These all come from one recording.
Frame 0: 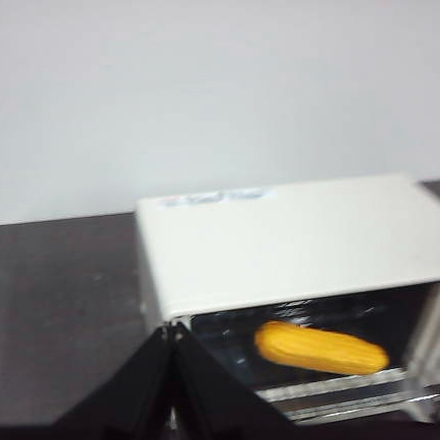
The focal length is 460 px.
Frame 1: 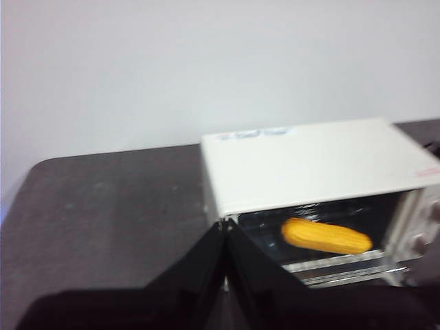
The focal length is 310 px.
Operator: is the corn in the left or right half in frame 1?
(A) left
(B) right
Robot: B
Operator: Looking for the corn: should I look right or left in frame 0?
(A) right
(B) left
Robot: A
